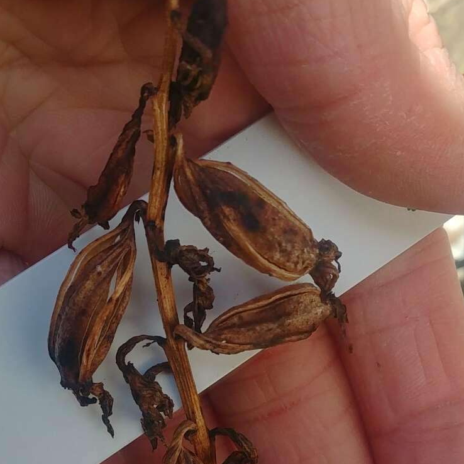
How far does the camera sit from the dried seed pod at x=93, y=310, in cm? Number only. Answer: 16.0
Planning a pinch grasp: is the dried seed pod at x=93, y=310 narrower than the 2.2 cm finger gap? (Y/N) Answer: Y
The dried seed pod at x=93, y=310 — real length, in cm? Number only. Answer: 2.7
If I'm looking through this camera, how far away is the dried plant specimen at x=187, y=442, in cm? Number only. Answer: 16.8
